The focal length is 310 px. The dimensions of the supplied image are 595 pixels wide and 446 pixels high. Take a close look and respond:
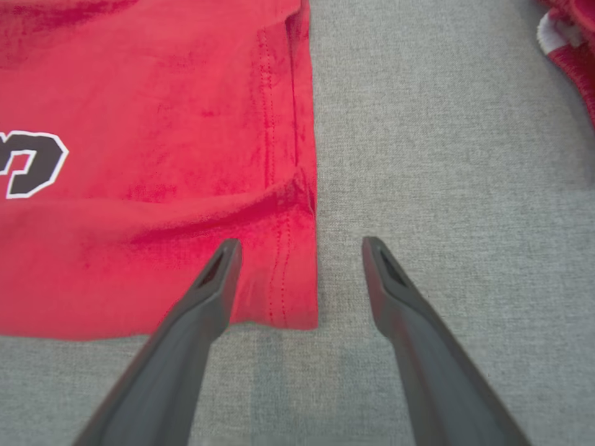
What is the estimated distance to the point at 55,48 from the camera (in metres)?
0.200

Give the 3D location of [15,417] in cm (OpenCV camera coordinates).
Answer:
(-14.6, 10.1, 14.6)

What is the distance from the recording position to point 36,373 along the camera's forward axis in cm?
14.9

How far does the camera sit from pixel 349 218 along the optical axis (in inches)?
6.01

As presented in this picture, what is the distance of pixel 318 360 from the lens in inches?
5.42

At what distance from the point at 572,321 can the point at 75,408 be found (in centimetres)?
23.6

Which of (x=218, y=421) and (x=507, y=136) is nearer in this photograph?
(x=218, y=421)

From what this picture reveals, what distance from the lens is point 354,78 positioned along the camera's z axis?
17.8 centimetres

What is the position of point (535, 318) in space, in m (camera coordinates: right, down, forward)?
(0.105, 0.042, 0.134)

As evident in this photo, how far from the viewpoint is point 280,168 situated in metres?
0.159

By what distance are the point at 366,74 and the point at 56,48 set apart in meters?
0.211

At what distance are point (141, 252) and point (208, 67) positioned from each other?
0.118 meters

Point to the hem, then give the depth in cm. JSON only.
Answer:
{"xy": [295, 278], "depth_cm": 14.1}

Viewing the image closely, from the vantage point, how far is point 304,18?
19.2 centimetres

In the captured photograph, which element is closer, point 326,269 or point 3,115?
point 326,269

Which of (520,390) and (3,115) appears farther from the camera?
(3,115)

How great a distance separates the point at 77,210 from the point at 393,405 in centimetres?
18.2

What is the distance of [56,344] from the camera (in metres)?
0.151
